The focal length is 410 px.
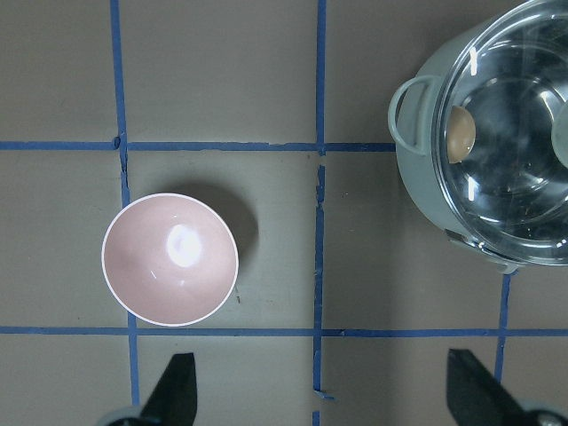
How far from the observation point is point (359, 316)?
1.741ft

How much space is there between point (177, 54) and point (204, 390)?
0.426 meters

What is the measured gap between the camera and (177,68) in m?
0.483

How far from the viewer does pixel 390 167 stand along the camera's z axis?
0.501 metres

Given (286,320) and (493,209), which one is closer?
(493,209)

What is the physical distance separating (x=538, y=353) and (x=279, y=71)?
0.492 meters

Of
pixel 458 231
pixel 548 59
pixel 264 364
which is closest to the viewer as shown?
pixel 458 231

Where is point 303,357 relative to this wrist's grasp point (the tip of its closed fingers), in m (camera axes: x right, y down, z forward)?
(0.011, 0.130, 0.379)

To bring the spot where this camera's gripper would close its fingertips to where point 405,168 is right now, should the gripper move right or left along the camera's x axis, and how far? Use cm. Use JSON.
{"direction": "right", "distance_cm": 11.5}

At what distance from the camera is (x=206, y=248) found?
505 millimetres

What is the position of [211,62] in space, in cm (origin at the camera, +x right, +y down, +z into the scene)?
(-8.7, -17.8, 48.2)

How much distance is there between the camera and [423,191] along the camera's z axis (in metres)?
0.415

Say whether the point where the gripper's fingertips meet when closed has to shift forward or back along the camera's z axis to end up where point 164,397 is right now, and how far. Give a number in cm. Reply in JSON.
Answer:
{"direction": "back", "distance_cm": 4.4}

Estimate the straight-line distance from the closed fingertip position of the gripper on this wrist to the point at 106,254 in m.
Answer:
0.353

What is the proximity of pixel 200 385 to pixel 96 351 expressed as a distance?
0.143 m

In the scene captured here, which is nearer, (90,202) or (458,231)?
(458,231)

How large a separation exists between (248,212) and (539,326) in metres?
0.404

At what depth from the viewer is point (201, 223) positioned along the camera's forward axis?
49.6 cm

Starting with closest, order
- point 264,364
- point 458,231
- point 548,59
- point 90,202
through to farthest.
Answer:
point 458,231 → point 548,59 → point 90,202 → point 264,364

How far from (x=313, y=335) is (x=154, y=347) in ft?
0.683

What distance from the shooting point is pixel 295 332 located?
534 millimetres

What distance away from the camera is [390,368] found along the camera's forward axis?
0.542 metres

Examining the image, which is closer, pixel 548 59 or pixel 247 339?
pixel 548 59

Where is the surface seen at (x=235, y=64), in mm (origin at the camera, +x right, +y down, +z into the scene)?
(-59, -176, 482)

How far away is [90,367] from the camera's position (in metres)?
0.541

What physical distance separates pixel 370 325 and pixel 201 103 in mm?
349

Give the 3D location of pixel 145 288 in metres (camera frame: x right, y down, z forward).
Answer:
(-0.166, 0.088, 0.485)
